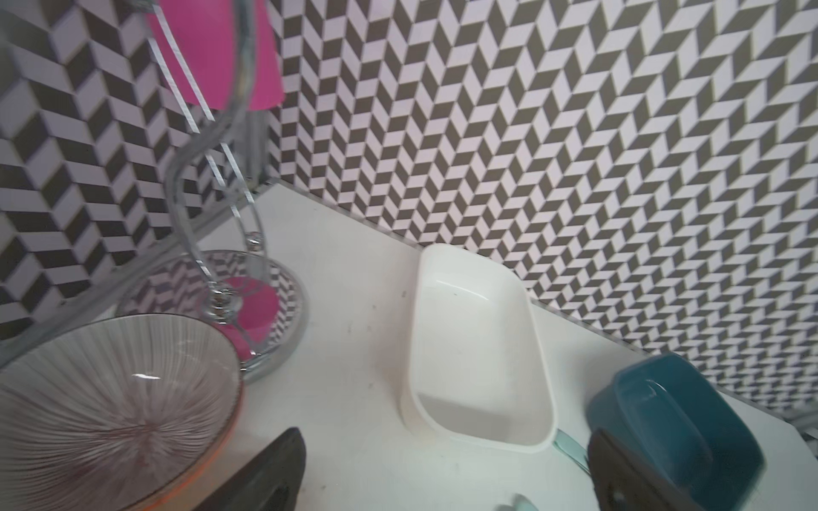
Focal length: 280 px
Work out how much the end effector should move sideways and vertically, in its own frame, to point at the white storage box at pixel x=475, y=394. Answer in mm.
right 51 millimetres, then down 190 millimetres

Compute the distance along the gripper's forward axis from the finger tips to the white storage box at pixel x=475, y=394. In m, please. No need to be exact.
0.18 metres

